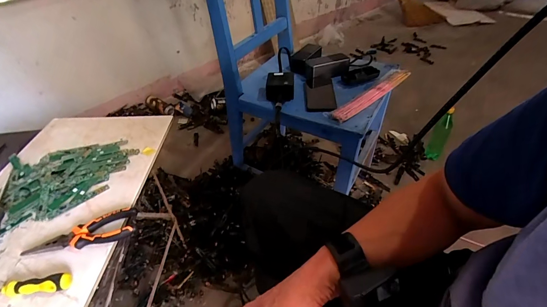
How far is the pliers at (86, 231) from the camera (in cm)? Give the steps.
Edge pixels: (21, 255), (136, 216)
Actual size parallel to the image plane ~ 18.6 cm
Size in the image = sqrt((136 - 21)**2 + (255 - 216)**2) = 121 px
Focal length ~ 290 px
Distance = focal length * actual size / size in the image = 290 * 18.6 / 121 = 44.6 cm
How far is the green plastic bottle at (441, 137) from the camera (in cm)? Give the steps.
Edge pixels: (453, 107), (431, 160)
Actual size parallel to the image plane ~ 20.4 cm
Size in the image = sqrt((453 - 431)**2 + (160 - 107)**2) = 57 px
Distance = focal length * actual size / size in the image = 290 * 20.4 / 57 = 103.8 cm
